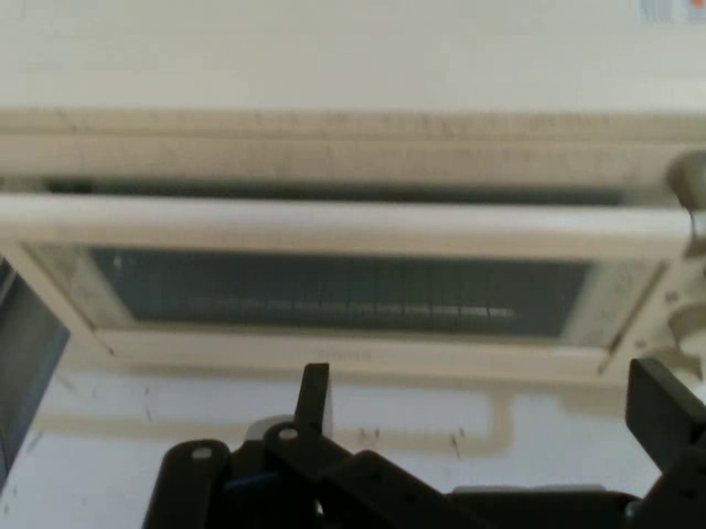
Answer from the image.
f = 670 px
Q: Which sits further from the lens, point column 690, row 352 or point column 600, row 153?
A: point column 690, row 352
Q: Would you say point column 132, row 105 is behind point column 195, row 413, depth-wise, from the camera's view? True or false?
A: false
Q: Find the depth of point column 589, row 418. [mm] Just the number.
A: 542
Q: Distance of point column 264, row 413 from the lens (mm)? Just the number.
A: 561
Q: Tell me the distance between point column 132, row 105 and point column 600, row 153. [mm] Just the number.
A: 225
